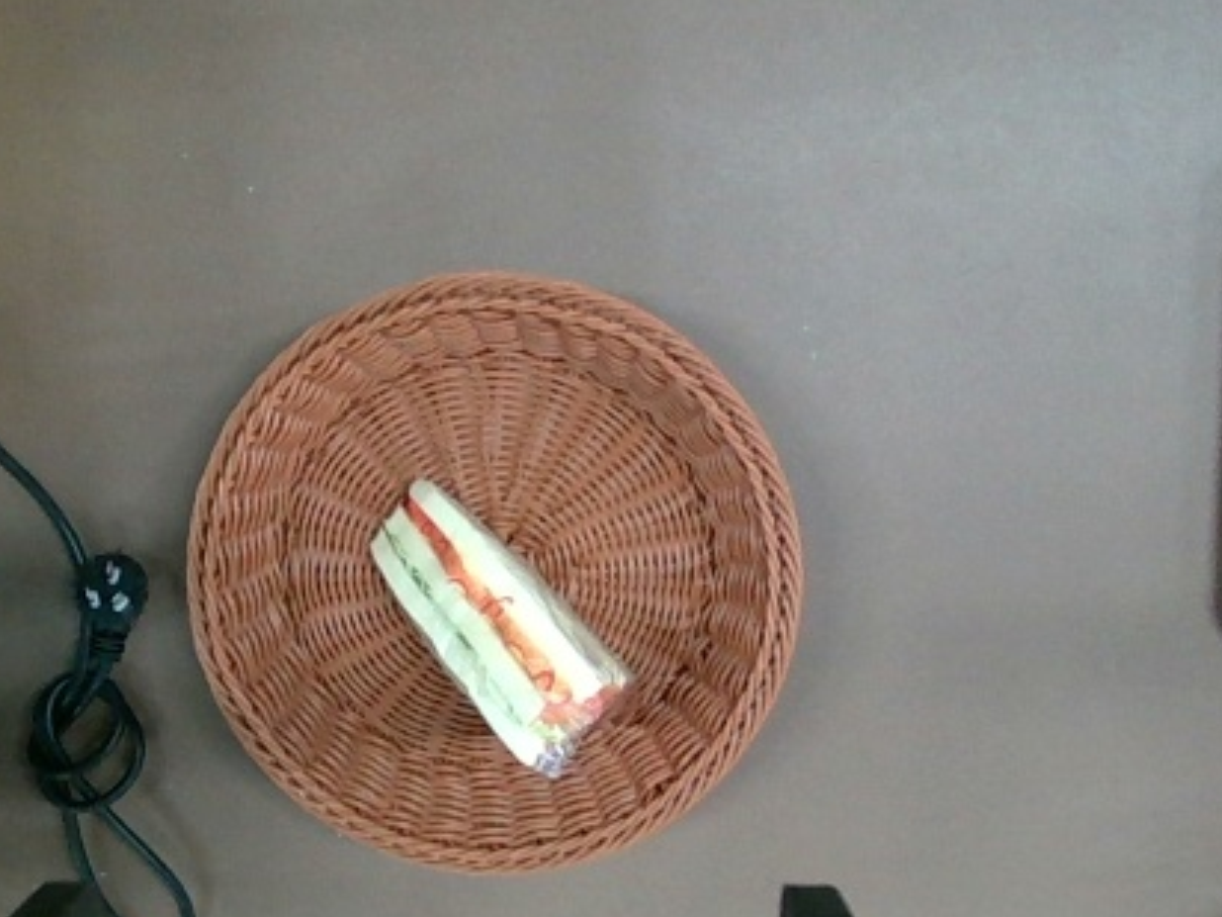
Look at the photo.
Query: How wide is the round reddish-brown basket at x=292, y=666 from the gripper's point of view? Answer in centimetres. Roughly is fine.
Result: I'd estimate 29 centimetres.
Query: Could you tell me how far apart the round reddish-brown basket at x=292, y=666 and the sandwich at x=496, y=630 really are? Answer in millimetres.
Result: Around 135 millimetres.
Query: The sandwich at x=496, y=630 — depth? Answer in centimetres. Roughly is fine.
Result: Roughly 51 centimetres from the viewpoint.
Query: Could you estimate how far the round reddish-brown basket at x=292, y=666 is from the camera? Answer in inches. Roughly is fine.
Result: I'd say 23 inches.
